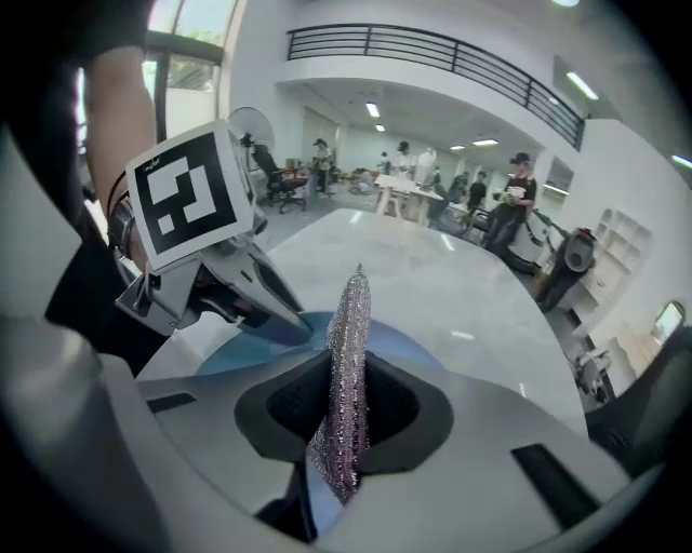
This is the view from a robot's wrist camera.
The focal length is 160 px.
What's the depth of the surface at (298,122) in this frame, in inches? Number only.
127.7
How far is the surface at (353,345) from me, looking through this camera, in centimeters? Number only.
9.4
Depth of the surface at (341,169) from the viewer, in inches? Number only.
170.4
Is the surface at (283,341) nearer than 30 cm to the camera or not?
Yes
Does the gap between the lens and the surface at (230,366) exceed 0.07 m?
Yes
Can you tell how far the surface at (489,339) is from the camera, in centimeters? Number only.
20.8
